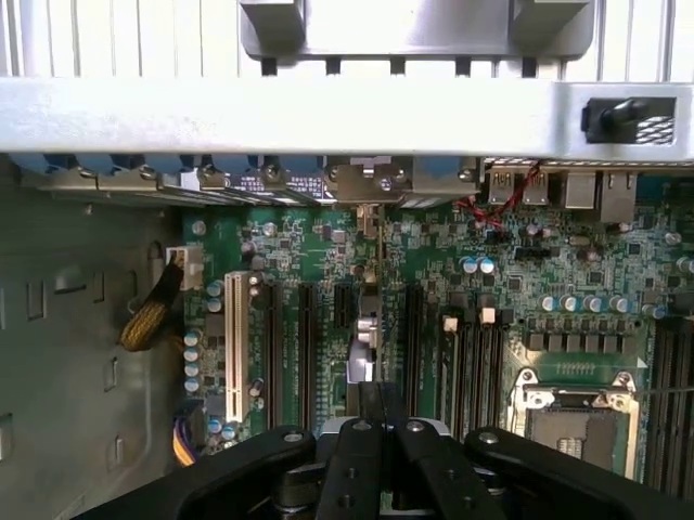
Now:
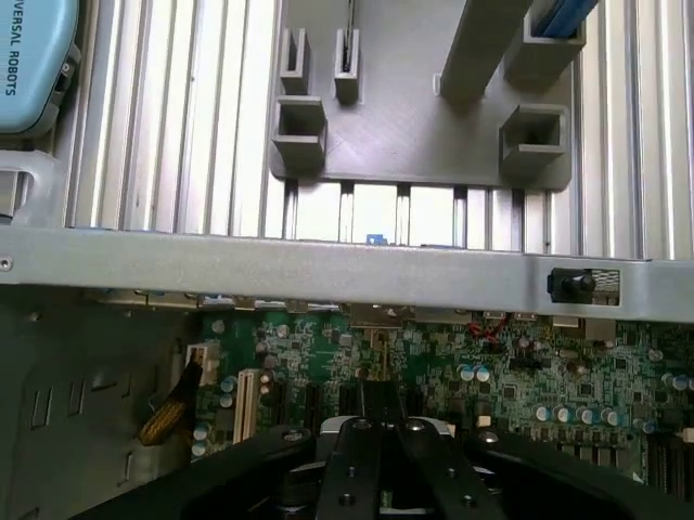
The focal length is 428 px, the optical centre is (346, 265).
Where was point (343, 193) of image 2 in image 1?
[329, 73]
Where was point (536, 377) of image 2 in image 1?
[543, 267]
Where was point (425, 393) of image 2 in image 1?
[425, 288]
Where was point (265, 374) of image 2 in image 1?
[253, 275]
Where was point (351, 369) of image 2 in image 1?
[346, 267]
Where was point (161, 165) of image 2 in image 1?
[115, 47]
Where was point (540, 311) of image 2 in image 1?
[569, 156]
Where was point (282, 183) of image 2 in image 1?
[258, 64]
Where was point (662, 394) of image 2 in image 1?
[675, 279]
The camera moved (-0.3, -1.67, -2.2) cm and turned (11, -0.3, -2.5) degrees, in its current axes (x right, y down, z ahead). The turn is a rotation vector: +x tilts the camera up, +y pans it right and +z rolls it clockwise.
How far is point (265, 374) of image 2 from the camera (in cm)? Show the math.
Same point in image 1: (253, 275)
Lens distortion: small
Corrected for the turn = (253, 275) rotated by (-11, 0.3, 2.5) degrees = (251, 354)
Parallax in y = 354 − 374 = -20 px
Pixels from centre = 354 − 265 = 89 px
Depth = (focal length × move down − pixels from centre × move ahead) ÷ parallax = (428 × (-1.67) − 89 × (-2.2)) ÷ (-20) = (-714.76 − (-195.8)) ÷ (-20) = -518.96 ÷ (-20) = 25.9 cm
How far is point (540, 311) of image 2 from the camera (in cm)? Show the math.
Same point in image 1: (569, 156)
Lens distortion: small
Corrected for the turn = (569, 156) rotated by (-11, 0.3, 2.5) degrees = (568, 250)
Parallax in y = 250 − 311 = -61 px
Pixels from centre = 250 − 265 = -15 px
Depth = (focal length × move down − pixels from centre × move ahead) ÷ parallax = (428 × (-1.67) − (-15) × (-2.2)) ÷ (-61) = (-714.76 − 33) ÷ (-61) = -747.76 ÷ (-61) = 12.3 cm
